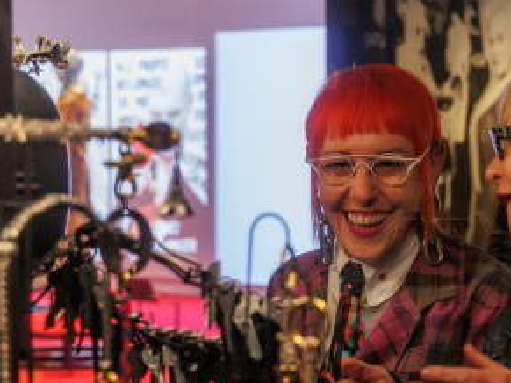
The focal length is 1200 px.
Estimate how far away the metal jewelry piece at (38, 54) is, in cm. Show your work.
Opposite edges: (12, 52), (72, 53)
Real size ≈ 5.4 cm
Size in pixels = √((72 − 12)² + (53 − 52)²) = 60 px
Distance = focal length × real size / size in pixels = 1200 × 5.4 / 60 = 108.0 cm
